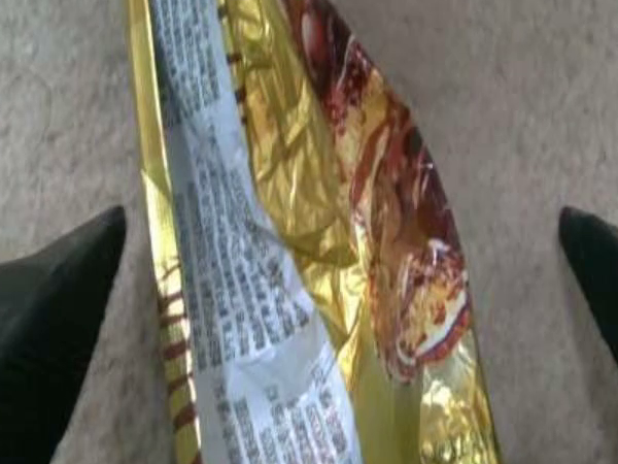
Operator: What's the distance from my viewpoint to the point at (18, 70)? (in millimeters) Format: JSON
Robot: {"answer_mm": 143}
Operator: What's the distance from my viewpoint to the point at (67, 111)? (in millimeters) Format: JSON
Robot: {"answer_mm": 141}
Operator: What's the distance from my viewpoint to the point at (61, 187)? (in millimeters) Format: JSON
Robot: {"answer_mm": 139}
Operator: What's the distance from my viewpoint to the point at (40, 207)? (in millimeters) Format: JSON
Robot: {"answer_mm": 140}
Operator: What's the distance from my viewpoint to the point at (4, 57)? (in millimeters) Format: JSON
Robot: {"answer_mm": 143}
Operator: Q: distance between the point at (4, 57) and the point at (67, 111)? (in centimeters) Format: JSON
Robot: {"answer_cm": 2.4}
